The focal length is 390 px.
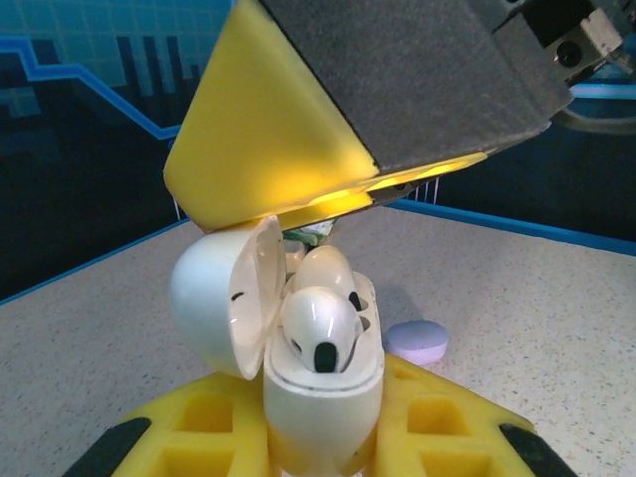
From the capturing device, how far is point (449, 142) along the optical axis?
63mm

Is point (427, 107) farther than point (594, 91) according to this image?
No

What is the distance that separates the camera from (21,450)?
0.976 ft

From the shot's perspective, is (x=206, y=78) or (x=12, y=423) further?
(x=12, y=423)

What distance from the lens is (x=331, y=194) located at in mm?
65

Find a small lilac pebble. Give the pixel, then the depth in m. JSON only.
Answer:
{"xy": [418, 341], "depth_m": 0.365}

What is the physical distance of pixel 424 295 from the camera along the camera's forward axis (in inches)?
18.44

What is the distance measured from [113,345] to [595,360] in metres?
0.477

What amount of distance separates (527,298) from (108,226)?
60.4 centimetres

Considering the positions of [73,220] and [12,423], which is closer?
[12,423]

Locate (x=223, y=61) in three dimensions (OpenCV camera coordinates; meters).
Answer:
(-0.015, -0.028, 0.061)

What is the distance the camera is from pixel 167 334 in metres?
0.416

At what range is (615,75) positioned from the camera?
21.07 inches

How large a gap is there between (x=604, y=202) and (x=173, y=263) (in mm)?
661

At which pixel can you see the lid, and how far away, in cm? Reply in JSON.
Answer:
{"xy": [223, 299], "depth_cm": 5.7}

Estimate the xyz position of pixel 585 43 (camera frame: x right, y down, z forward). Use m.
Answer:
(0.058, -0.042, 0.083)

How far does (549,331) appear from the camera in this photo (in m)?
0.404

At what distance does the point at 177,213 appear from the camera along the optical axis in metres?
0.718

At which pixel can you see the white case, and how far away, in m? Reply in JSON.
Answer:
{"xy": [323, 399], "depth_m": 0.055}

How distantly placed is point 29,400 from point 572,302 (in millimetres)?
565
